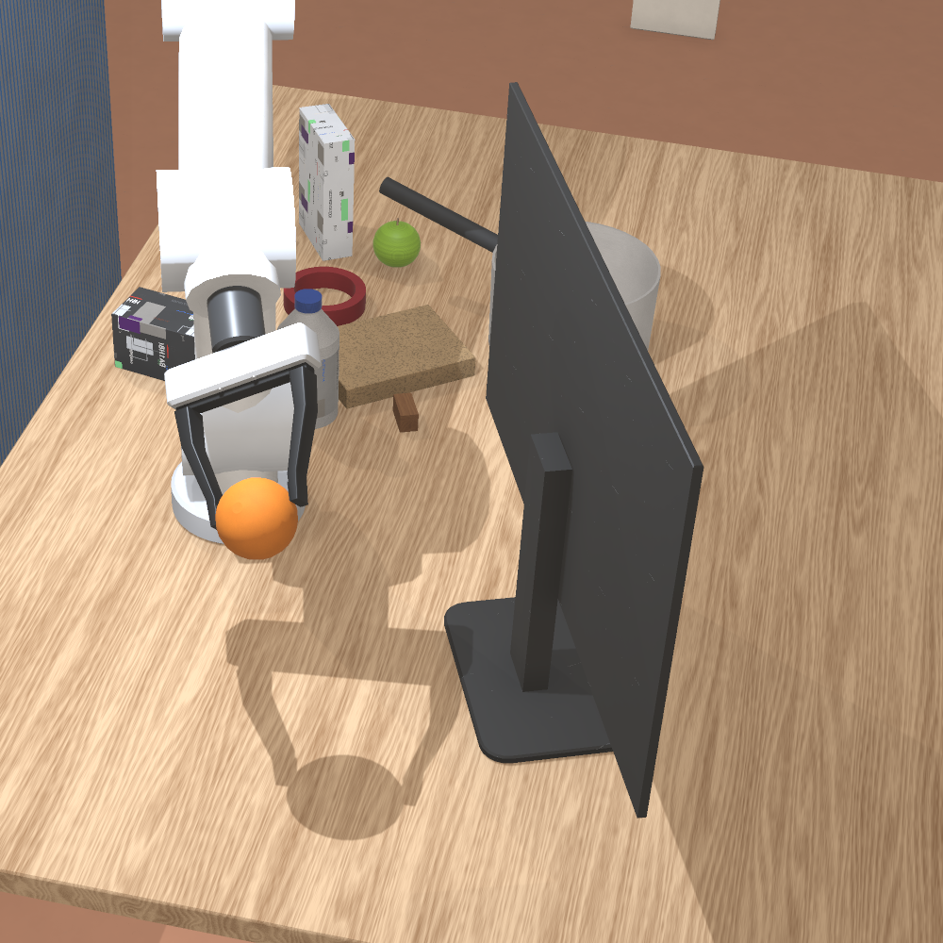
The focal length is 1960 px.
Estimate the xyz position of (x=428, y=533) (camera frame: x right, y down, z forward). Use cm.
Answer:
(-4.6, 6.6, 208.6)

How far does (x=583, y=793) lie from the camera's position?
180.3 cm

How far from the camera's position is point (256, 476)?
2037mm

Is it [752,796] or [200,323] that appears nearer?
[752,796]

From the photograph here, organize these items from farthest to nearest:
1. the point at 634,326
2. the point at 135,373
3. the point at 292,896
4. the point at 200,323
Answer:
the point at 135,373 → the point at 200,323 → the point at 292,896 → the point at 634,326

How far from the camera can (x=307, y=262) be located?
8.189ft

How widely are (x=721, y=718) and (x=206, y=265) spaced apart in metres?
0.66

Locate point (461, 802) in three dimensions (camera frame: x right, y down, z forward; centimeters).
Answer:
(-0.9, 30.1, 178.7)

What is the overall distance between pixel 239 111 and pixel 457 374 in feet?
2.08

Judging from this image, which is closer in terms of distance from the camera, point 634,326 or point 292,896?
point 634,326

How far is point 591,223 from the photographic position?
238.7 centimetres

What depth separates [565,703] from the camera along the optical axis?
1.88 metres

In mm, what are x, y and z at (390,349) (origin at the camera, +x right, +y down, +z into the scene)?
(-95, -144, 2304)

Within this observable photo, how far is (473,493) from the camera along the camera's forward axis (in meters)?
2.14

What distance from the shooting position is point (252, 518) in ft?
5.28

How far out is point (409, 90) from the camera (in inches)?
178.79

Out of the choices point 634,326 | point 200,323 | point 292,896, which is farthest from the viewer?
point 200,323

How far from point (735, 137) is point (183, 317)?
8.067 ft

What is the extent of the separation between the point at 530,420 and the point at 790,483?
0.44m

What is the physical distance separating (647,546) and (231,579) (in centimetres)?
62.1

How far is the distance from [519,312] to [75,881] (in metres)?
0.67

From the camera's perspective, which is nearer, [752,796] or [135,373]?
[752,796]

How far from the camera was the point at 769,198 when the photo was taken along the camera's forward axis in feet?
8.83
